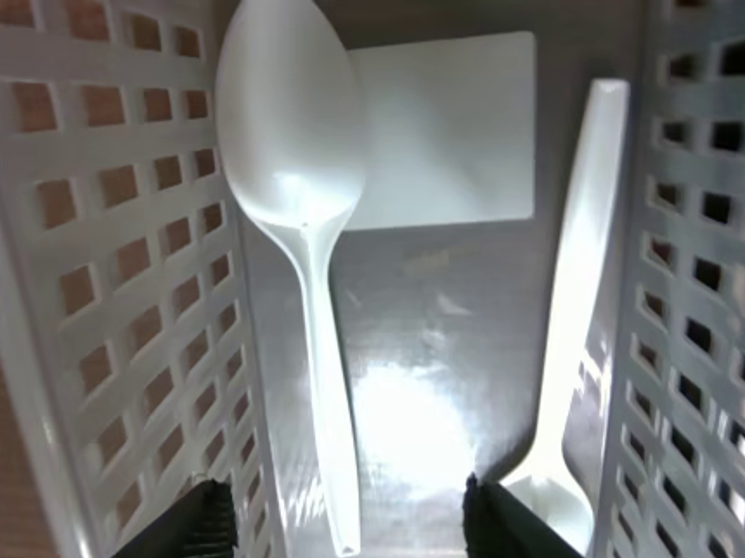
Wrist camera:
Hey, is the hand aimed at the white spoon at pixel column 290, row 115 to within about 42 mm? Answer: no
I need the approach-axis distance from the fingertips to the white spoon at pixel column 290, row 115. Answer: around 78 mm
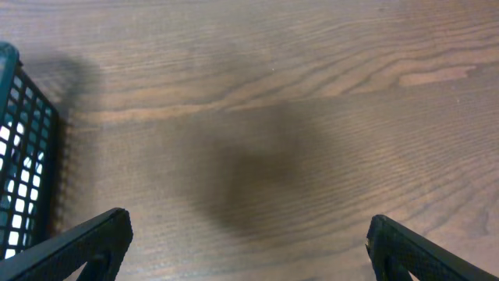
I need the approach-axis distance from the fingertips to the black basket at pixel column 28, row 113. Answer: around 134 mm
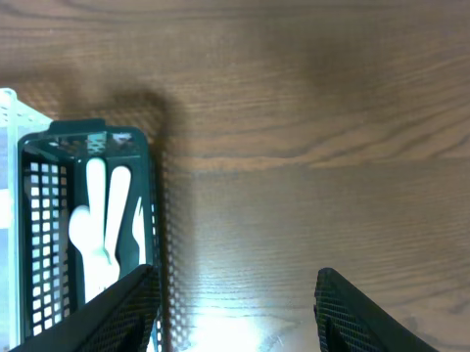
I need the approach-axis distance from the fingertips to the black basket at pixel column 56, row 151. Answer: around 241 mm
